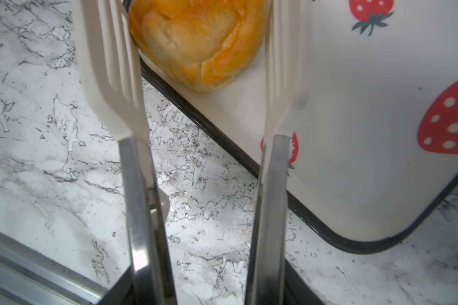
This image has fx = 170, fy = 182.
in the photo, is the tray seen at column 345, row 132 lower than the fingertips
No.
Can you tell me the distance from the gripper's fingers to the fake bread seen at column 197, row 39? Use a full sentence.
The gap from the gripper tips to the fake bread seen at column 197, row 39 is around 10.4 centimetres.
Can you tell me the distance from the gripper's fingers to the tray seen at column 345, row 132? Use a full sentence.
The gap from the gripper tips to the tray seen at column 345, row 132 is around 13.0 centimetres.
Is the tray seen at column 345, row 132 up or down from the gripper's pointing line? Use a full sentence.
In the gripper's frame, the vertical direction toward the tray seen at column 345, row 132 is up.
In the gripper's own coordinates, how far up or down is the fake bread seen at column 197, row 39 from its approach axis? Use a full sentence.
In the end effector's frame, the vertical correction needed to align with the fake bread seen at column 197, row 39 is 9.4 centimetres up.
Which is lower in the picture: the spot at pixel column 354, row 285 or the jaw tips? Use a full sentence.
The spot at pixel column 354, row 285 is lower in the picture.
